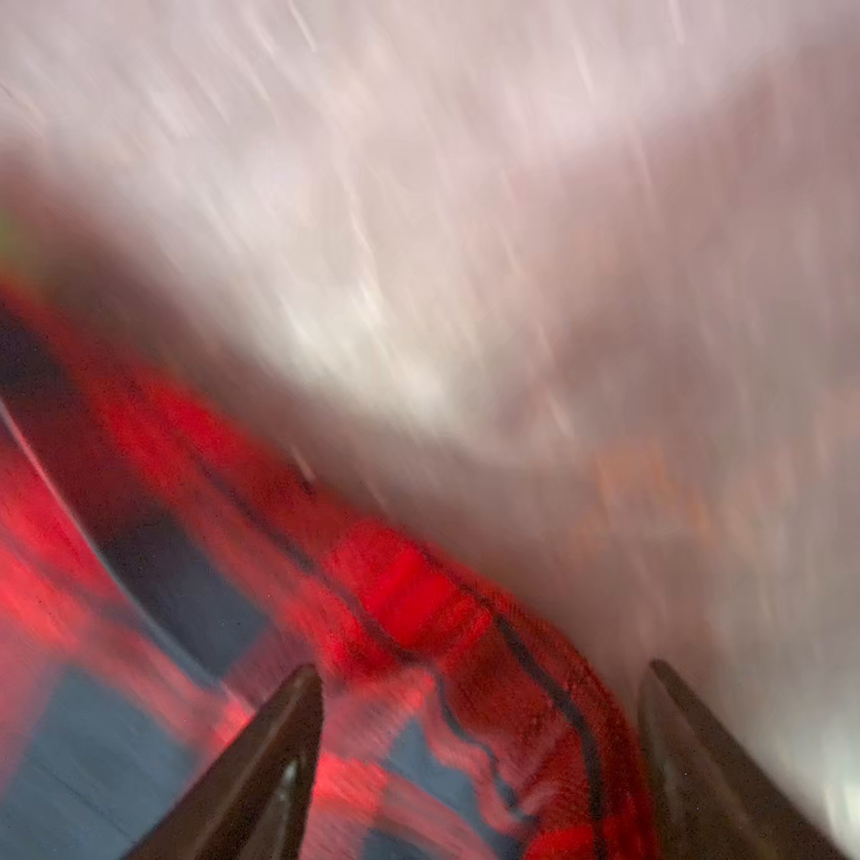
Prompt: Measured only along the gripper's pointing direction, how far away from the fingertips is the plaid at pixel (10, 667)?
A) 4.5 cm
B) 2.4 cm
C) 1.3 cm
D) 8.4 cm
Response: A) 4.5 cm

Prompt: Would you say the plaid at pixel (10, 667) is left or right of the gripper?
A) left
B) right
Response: A) left

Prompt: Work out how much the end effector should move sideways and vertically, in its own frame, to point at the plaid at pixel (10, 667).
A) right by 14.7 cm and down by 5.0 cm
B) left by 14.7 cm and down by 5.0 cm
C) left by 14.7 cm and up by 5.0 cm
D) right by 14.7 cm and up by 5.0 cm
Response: B) left by 14.7 cm and down by 5.0 cm

